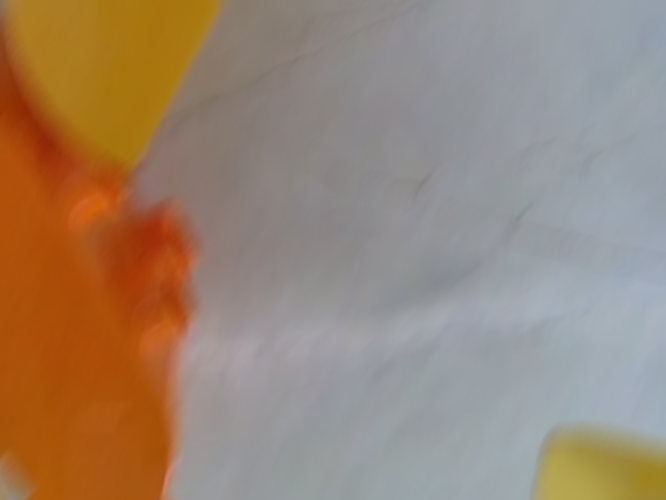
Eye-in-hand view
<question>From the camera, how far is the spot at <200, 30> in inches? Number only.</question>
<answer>2.9</answer>
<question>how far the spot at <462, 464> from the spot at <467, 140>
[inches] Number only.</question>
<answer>2.0</answer>
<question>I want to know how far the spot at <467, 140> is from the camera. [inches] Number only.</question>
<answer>4.5</answer>
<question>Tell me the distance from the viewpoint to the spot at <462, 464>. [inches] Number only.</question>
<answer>5.3</answer>
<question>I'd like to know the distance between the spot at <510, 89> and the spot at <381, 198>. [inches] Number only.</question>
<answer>0.9</answer>
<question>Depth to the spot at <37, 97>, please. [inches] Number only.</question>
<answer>2.9</answer>
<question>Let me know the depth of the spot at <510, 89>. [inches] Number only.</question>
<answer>4.4</answer>
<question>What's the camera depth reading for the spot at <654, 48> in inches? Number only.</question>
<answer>4.4</answer>
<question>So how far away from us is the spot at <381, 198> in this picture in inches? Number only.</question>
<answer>4.6</answer>
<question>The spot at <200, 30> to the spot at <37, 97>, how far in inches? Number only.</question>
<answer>0.6</answer>
